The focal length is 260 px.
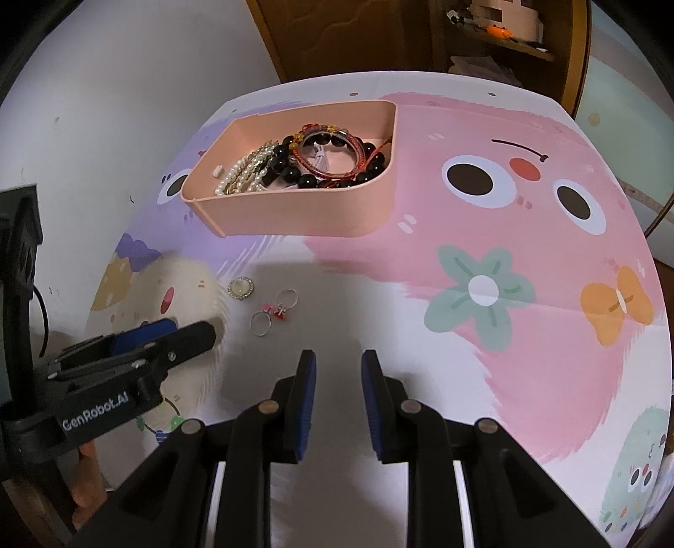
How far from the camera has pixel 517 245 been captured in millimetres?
150

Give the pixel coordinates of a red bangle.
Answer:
(332,147)

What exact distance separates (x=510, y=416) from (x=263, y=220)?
208 mm

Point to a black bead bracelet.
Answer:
(307, 179)

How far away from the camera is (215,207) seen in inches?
6.78

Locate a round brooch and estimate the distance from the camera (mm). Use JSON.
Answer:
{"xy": [239, 289], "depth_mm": 182}

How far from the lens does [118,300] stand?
0.218 metres

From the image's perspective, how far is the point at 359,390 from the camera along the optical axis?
5.34 inches

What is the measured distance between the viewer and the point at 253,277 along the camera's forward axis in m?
0.184

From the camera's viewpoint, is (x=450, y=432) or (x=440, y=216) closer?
(x=450, y=432)

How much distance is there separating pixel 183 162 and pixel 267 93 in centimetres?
20.7

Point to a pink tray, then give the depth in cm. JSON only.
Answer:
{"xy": [294, 213], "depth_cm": 16.6}

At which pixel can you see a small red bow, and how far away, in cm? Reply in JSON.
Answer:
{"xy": [274, 313], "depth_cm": 16.7}

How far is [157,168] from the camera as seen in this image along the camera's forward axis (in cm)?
63.8

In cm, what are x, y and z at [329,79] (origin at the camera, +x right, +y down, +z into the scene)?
(-1.4, -36.9, 34.0)

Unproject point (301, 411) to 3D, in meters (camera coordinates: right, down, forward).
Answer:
(-0.012, 0.040, 0.079)

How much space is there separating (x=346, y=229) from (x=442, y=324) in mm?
89

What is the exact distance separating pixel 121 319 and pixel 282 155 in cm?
23.4

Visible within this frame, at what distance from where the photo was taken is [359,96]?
286 millimetres

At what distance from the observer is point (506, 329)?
0.427ft

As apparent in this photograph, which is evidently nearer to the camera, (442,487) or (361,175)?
(442,487)

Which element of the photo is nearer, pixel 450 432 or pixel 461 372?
pixel 450 432
